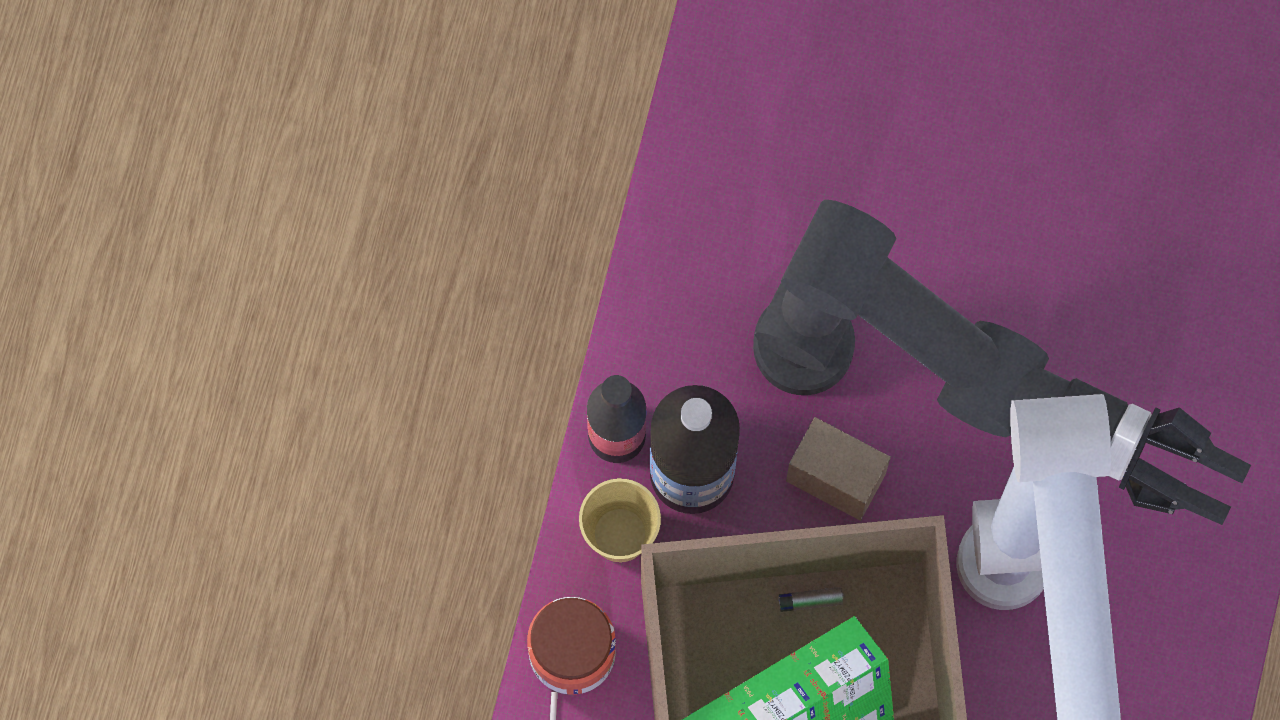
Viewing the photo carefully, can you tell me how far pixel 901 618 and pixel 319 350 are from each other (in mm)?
1108

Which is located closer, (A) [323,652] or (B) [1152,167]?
(B) [1152,167]

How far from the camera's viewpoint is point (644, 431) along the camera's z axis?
4799mm

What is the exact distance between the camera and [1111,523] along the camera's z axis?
484.8cm

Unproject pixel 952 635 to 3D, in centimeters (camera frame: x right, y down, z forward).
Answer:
(30.7, 27.1, 460.1)

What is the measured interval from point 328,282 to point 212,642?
461 millimetres

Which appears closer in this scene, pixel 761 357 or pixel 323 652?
pixel 761 357

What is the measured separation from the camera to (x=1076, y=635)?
4215 millimetres

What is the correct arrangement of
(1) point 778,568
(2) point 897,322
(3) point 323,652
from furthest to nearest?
(3) point 323,652 → (1) point 778,568 → (2) point 897,322

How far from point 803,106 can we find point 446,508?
91.6 centimetres

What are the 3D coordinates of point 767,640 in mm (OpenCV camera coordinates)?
(131, 289, 4819)

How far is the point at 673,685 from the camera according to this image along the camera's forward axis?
4.809 m

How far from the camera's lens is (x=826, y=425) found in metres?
4.767

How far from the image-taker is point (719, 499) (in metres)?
4.823

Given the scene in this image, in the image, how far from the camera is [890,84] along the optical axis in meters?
4.946

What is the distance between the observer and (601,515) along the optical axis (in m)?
4.840

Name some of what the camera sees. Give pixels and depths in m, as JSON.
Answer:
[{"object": "bottle", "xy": [616, 420], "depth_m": 4.697}, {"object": "cup", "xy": [619, 519], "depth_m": 4.844}]

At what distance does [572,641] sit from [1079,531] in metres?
0.713
